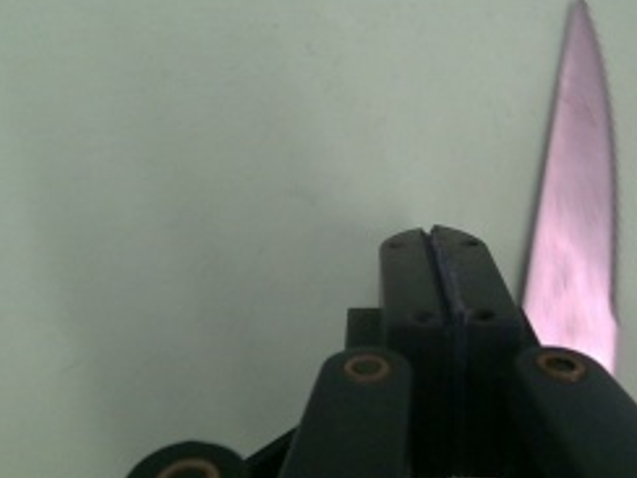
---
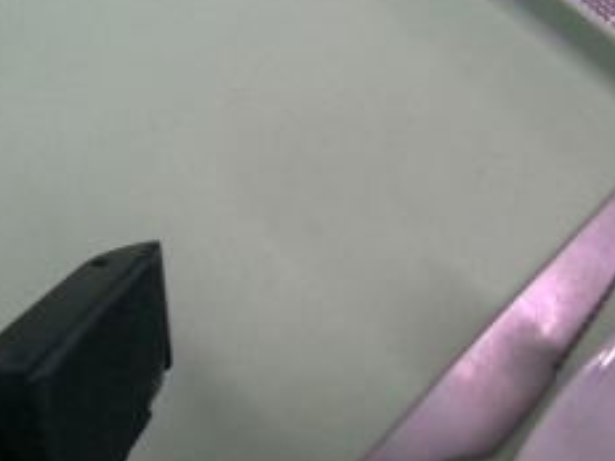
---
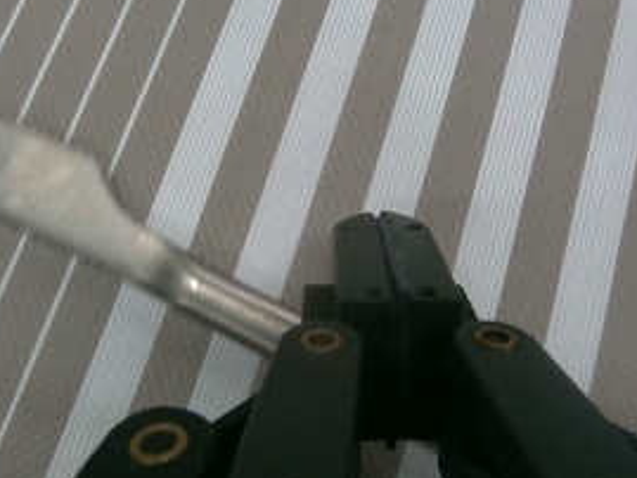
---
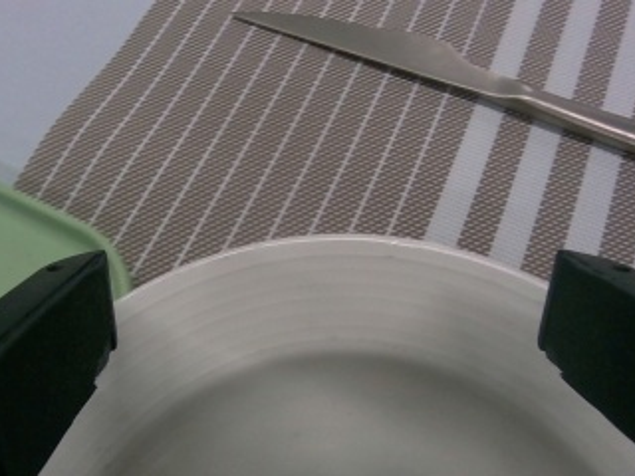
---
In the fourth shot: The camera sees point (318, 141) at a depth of 0.170 m.
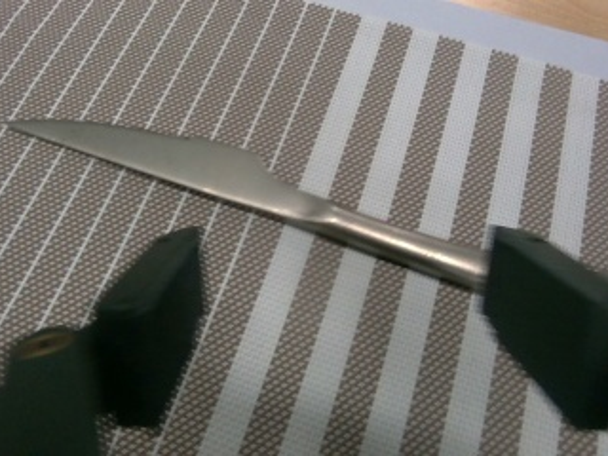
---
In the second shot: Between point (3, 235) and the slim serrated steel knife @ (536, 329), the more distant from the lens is point (3, 235).
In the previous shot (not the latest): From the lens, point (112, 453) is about 0.104 m away.
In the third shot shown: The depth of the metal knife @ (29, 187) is 0.117 m.
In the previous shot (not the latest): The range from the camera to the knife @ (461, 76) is 0.178 m.
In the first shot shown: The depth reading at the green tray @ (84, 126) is 0.146 m.
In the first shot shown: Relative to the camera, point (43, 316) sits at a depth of 0.140 m.
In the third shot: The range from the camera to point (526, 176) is 0.116 m.
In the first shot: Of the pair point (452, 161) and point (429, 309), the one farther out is point (452, 161).
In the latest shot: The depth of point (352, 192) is 0.150 m.
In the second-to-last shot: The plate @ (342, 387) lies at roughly 0.121 m from the camera.
